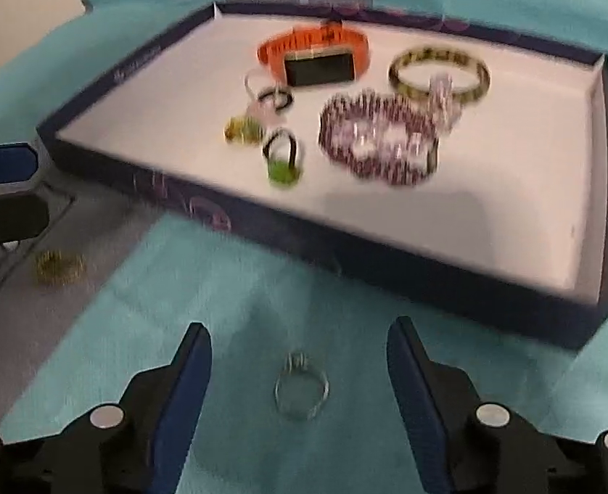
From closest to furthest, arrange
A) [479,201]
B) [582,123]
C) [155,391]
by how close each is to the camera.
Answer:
1. [155,391]
2. [479,201]
3. [582,123]

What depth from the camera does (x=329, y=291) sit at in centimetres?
16.8

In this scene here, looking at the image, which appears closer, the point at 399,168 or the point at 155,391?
the point at 155,391

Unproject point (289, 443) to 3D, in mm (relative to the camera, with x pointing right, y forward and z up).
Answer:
(-4, 134, -63)

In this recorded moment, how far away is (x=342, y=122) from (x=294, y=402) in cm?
13.4

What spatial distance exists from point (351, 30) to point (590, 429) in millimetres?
266

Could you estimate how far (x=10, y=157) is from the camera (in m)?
0.171

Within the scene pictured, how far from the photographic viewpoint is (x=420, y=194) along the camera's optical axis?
7.58 inches

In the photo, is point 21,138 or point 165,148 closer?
point 165,148

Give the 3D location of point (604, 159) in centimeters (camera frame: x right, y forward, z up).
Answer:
(14.2, 17.2, 3.9)

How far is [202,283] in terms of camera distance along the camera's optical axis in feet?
0.589

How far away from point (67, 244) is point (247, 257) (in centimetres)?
10.1

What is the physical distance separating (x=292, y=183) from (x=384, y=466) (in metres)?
0.132

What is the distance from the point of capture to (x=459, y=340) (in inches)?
5.77

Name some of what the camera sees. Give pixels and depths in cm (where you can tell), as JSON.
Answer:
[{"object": "silver ring", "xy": [302, 385]}, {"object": "dark-rimmed white tray", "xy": [367, 257], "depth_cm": 15.1}, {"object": "green-stone ring", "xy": [282, 159]}]

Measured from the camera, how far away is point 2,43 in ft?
2.614

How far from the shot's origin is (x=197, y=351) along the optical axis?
0.356 feet

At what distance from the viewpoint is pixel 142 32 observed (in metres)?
0.393
